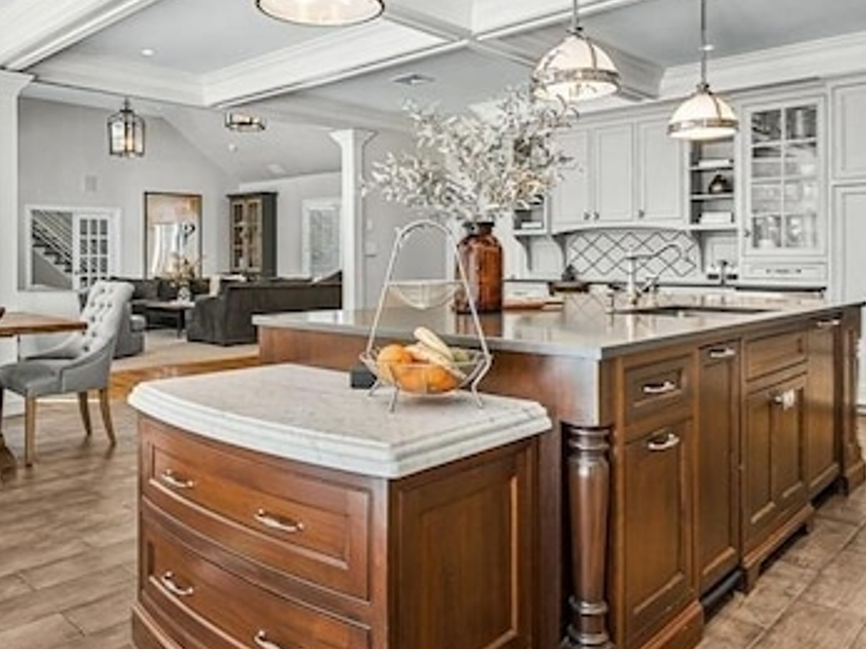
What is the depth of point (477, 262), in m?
2.658
